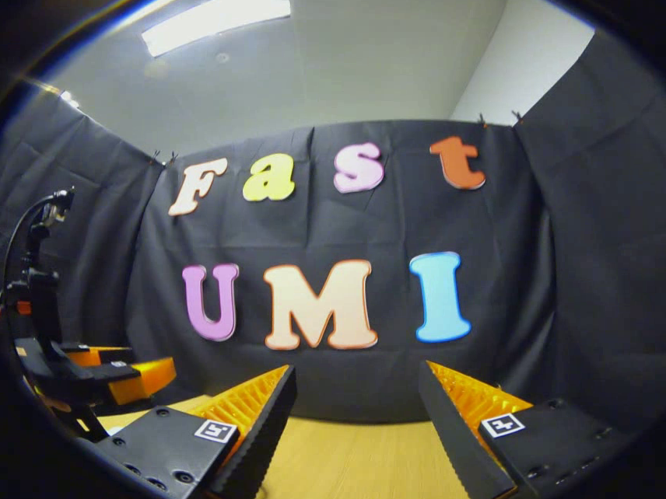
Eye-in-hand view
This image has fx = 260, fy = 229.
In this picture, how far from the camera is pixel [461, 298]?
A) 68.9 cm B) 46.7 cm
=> A
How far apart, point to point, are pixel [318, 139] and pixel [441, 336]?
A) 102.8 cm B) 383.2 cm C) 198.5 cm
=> A
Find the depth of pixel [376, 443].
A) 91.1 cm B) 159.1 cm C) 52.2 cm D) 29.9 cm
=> C
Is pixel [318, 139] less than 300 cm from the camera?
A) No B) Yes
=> B
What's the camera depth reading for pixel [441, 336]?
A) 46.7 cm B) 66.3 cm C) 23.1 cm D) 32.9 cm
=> B
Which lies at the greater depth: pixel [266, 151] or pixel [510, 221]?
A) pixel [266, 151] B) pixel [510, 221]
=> A
